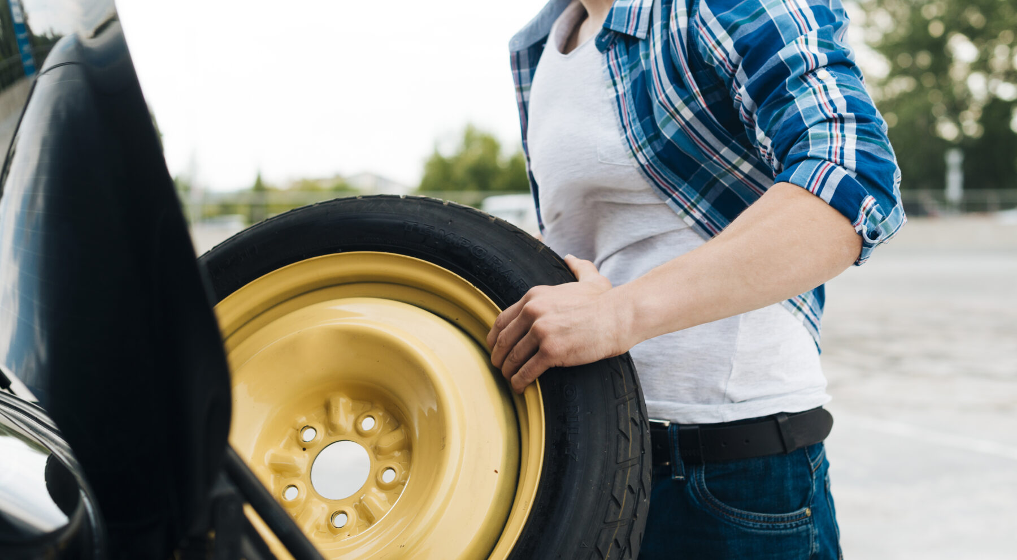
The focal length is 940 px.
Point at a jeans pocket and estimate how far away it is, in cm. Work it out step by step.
Location: (757, 491)
Endpoints: (690, 489), (813, 493)
Apparent span = sqrt((813 - 690)^2 + (493 - 489)^2) = 123 px
True span: about 16.9 cm
Distance from the camera = focal length * true span / apparent span = 940 * 16.9 / 123 = 129.2 cm
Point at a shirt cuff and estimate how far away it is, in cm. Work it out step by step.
Location: (850, 201)
Endpoints: (794, 163), (896, 232)
Apparent span = sqrt((896 - 794)^2 + (232 - 163)^2) = 123 px
True span: about 13.2 cm
Distance from the camera = focal length * true span / apparent span = 940 * 13.2 / 123 = 100.9 cm
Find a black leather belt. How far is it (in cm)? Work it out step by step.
Location: (742, 437)
Endpoints: (652, 447), (831, 427)
Apparent span = sqrt((831 - 652)^2 + (447 - 427)^2) = 180 px
True span: about 24.7 cm
Distance from the camera = focal length * true span / apparent span = 940 * 24.7 / 180 = 129.0 cm
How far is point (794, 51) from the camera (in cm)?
105.1
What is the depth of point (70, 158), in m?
0.693
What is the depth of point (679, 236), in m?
1.290
